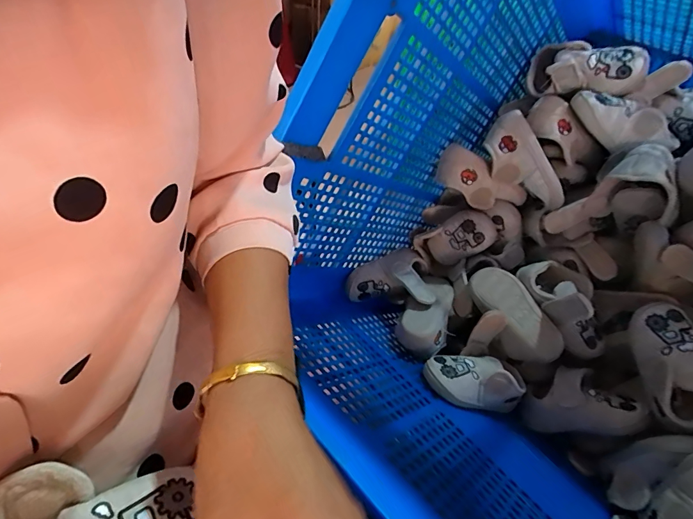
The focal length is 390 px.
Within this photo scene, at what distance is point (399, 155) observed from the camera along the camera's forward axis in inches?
20.91

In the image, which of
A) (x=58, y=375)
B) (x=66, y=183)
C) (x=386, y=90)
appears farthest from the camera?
(x=386, y=90)

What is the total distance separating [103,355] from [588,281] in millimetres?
588

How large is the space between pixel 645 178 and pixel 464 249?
24.0 cm

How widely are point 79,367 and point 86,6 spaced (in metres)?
0.158

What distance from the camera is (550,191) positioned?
541mm

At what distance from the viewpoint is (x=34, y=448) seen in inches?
8.04

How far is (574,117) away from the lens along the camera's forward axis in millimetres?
537

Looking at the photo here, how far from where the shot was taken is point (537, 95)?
570 millimetres

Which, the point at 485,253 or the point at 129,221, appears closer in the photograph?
the point at 129,221

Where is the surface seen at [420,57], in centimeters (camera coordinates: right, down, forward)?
(8.5, -23.0, 44.5)

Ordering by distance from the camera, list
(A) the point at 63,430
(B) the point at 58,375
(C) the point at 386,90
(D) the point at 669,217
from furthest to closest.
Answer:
(D) the point at 669,217
(C) the point at 386,90
(A) the point at 63,430
(B) the point at 58,375

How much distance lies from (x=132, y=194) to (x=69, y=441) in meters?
0.149

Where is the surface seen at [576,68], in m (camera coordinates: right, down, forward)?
(0.313, -0.261, 0.534)

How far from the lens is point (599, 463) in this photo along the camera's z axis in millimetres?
540

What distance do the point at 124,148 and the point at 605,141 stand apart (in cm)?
57.9

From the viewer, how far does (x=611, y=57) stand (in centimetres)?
51.8

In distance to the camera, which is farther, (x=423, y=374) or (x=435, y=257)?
(x=435, y=257)

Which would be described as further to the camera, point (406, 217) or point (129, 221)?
point (406, 217)

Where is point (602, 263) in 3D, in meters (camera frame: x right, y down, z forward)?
(0.366, 0.005, 0.566)

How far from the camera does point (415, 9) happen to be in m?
0.403

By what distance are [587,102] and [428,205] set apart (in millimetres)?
257

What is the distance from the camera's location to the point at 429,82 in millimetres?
483
